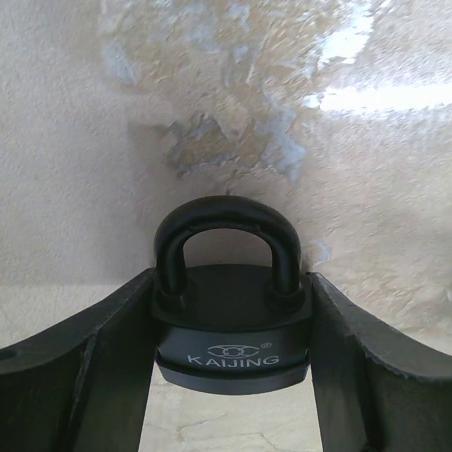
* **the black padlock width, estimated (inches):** 2
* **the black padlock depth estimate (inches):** 4
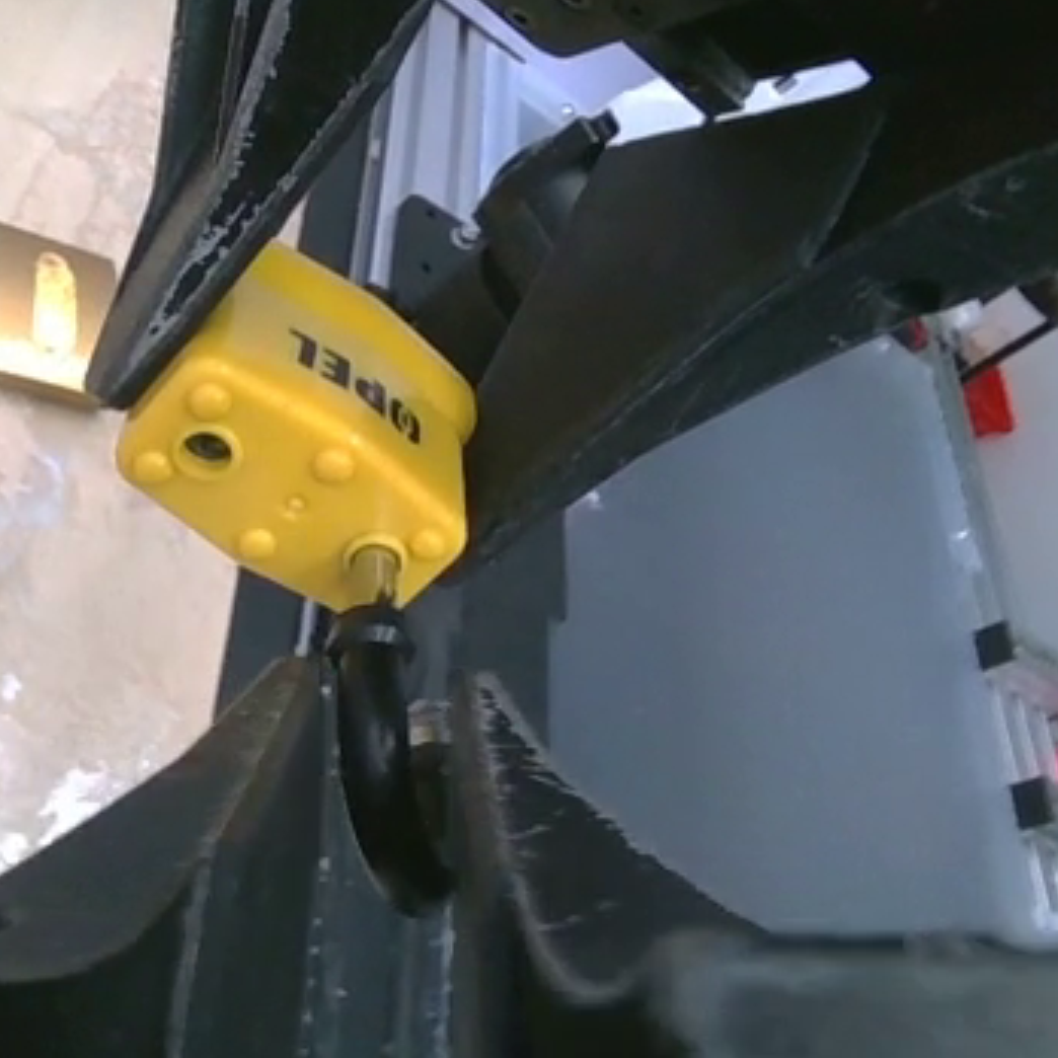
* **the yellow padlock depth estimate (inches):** 6
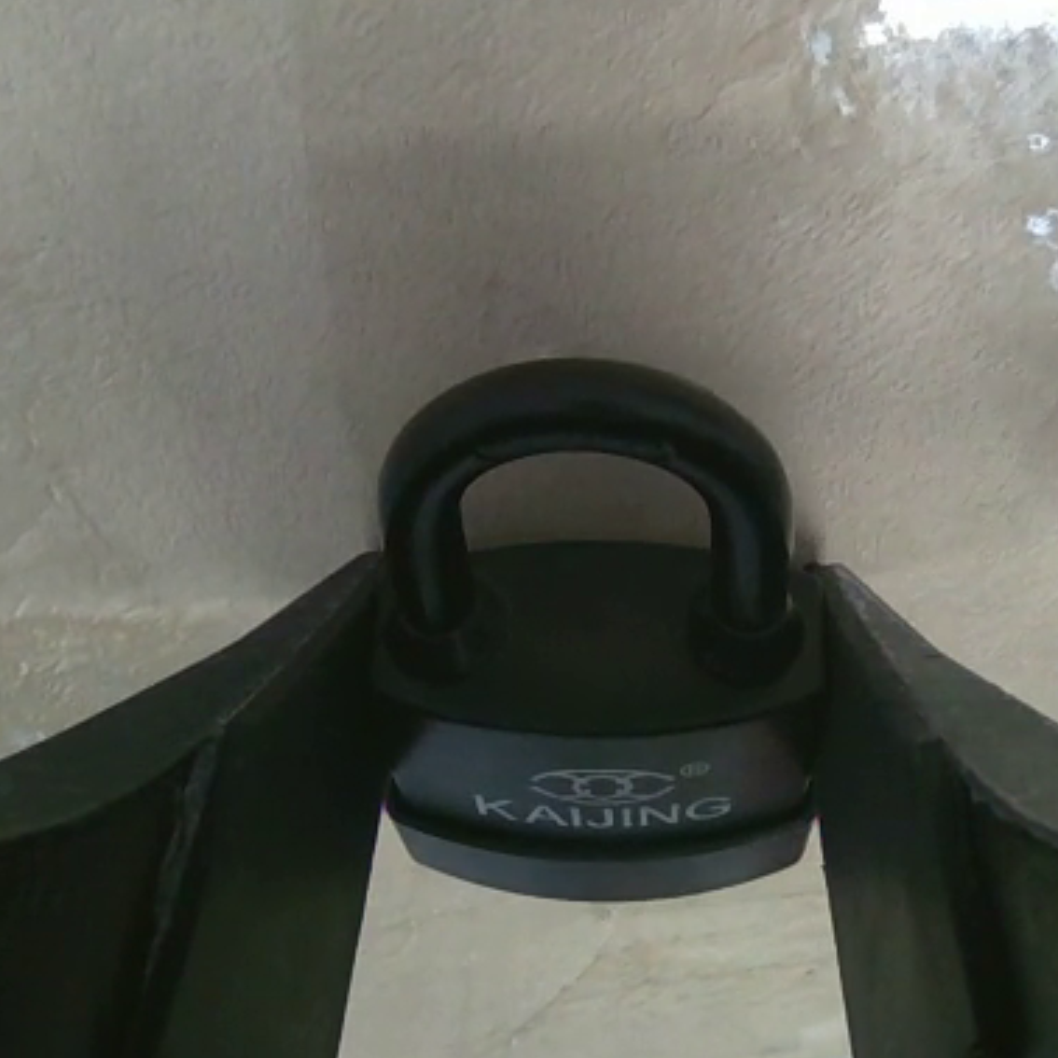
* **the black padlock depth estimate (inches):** 5
